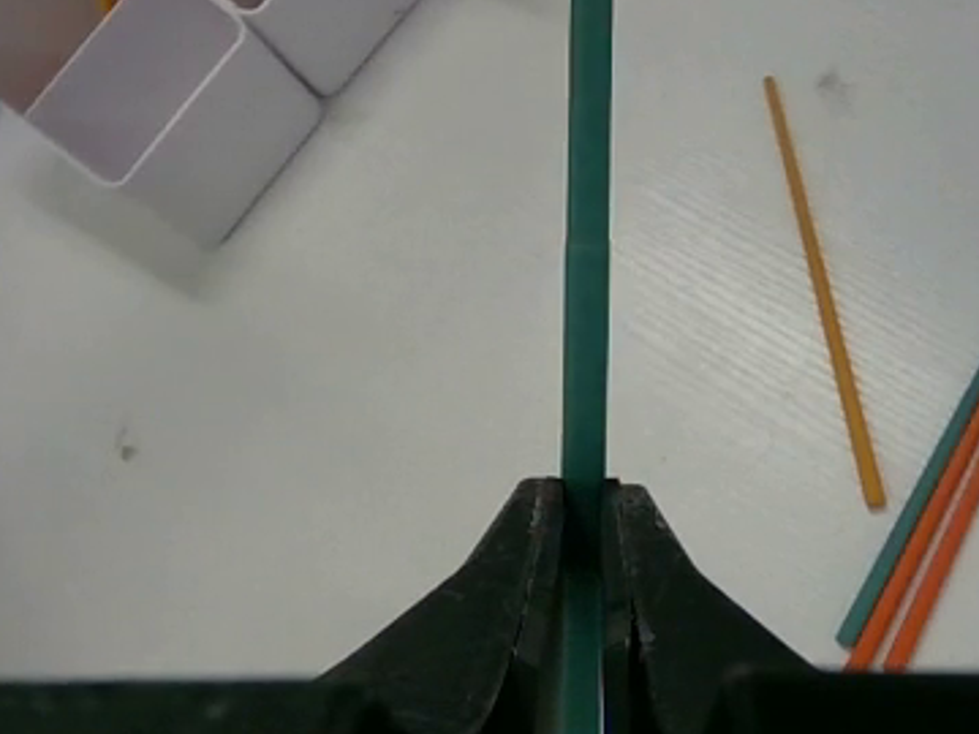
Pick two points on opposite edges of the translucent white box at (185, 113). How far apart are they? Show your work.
Real size ~ 9.7 cm
Edge pixels: (94, 34), (267, 183)
Size in pixels = sqrt((267 - 94)**2 + (183 - 34)**2) = 228 px
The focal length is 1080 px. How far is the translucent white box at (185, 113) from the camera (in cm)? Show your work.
Depth = focal length * real size / size in pixels = 1080 * 9.7 / 228 = 45.9 cm
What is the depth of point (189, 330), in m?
0.507
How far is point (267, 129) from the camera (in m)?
0.498
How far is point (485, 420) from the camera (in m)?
0.444
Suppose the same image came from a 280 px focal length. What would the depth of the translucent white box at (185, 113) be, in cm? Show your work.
Depth = focal length * real size / size in pixels = 280 * 9.7 / 228 = 11.9 cm
